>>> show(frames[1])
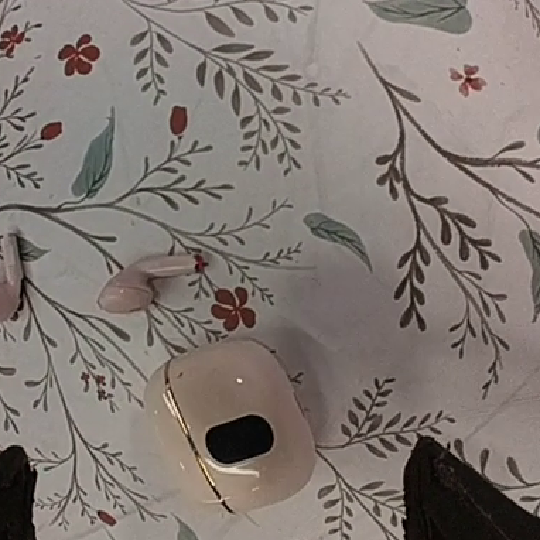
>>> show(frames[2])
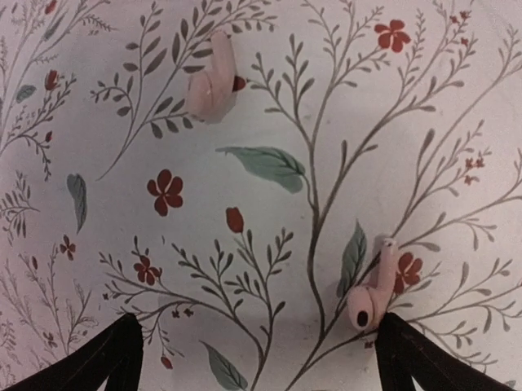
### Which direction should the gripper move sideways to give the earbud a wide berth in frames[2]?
Left.

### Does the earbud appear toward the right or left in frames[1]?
Left.

